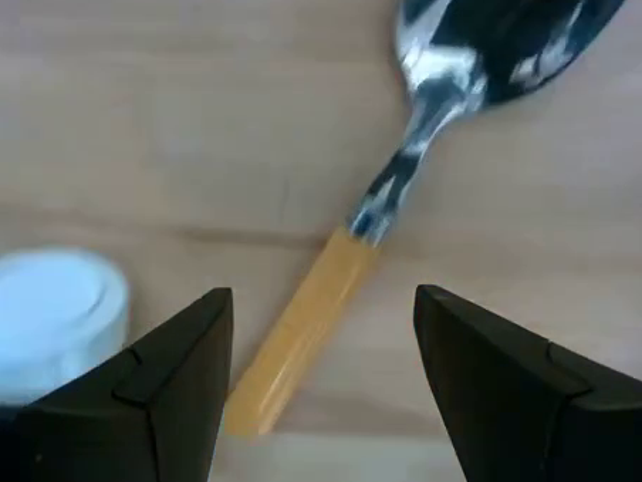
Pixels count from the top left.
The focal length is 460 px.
For this photo, is the surface at x=347, y=377 or the surface at x=173, y=186 closer to the camera? surface at x=173, y=186
What is the distance between the surface at x=637, y=198 and the surface at x=347, y=377, measured point to point? (Unit: cm) Number only. 10.4
Find the depth of the surface at x=382, y=165. (Unit: cm) Number only. 12.5
For this image, determine the depth of the surface at x=499, y=37. (Unit: cm) Number only. 10.9
How far back from the lens is the surface at x=637, y=147? (Unit: cm) Number only. 12.4
Judge whether the surface at x=7, y=87 lies more than 20 centimetres away from the camera. no
Say the depth of the surface at x=637, y=198. (Unit: cm) Number only. 13.1
